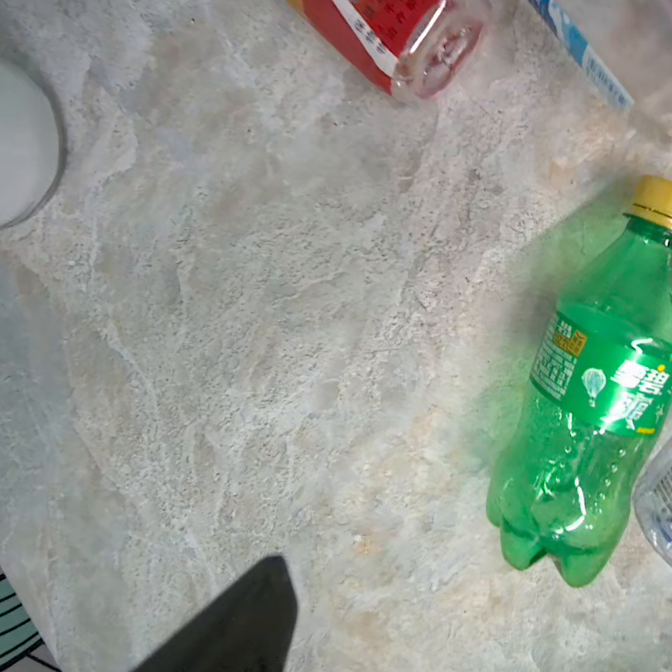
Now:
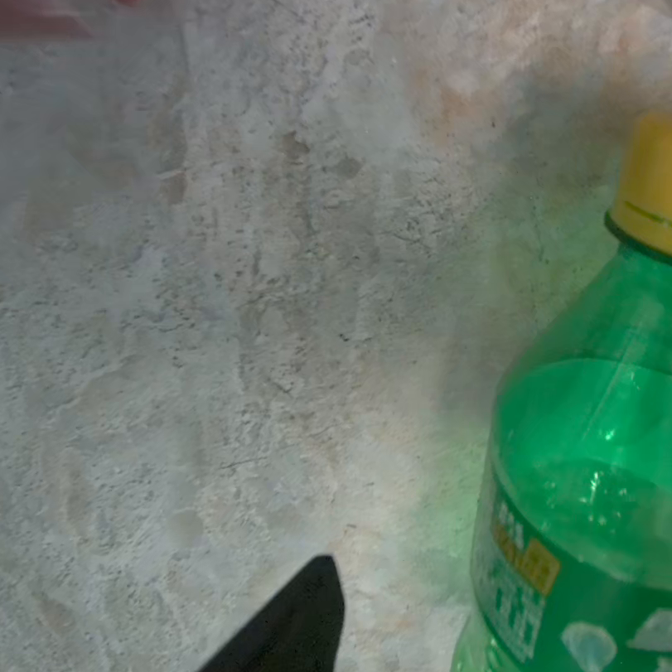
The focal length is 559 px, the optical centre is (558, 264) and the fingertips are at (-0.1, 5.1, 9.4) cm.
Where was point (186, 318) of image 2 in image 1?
[383, 255]
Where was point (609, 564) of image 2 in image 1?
[610, 334]
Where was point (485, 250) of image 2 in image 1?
[554, 243]
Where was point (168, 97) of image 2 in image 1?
[419, 142]
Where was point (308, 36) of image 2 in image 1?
[496, 129]
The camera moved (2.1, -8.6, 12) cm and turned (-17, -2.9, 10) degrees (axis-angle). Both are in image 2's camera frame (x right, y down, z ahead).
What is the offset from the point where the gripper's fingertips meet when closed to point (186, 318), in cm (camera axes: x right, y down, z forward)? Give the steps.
In image 1: (383, 255)
Lens distortion: small
Without the rotation = (383, 255) rotated by (17, 2.9, -10) degrees = (393, 115)
Disparity in x = 393 - 186 = 207 px
Pixels from centre = 393 - 558 = -165 px
Depth = (focal length × move right - pixels from centre × move ahead) / disparity = (559 × 2.1 - (-165) × 12) / 207 = (1173.9 - (-1980)) / 207 = 3153.9 / 207 = 15.2 cm
Right of the camera = (x - centre x) × depth / focal length = (186 - 558) × 15.2 / 559 = -10.1 cm
Down from the camera = (y - centre y) × depth / focal length = (318 - 264) × 15.2 / 559 = 1.5 cm
From the fingertips = (right, down, depth) - fingertips = (-10.1, 1.5, 15.2) - (-0.1, 5.1, 9.4) = (-10.0, -3.6, 5.8) cm
Between the fingers? no
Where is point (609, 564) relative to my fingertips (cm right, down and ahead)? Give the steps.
In image 1: (610, 334)
Lens distortion: small
Without the rotation = (610, 334) rotated by (17, 2.9, -10) degrees = (636, 155)
Disparity in y = 155 - 564 = -409 px
Pixels from centre = 155 - 264 = -109 px
Depth = (focal length × move down - pixels from centre × move ahead) / disparity = (559 × (-8.6) - (-109) × 12) / (-409) = (-4807.4 - (-1308)) / (-409) = -3499.4 / (-409) = 8.6 cm
Right of the camera ≈ 0.8 cm
Down from the camera ≈ 4.3 cm
From the fingertips = (right, down, depth) - fingertips = (0.8, 4.3, 8.6) - (-0.1, 5.1, 9.4) = (0.9, -0.8, -0.8) cm
Between the fingers? maybe
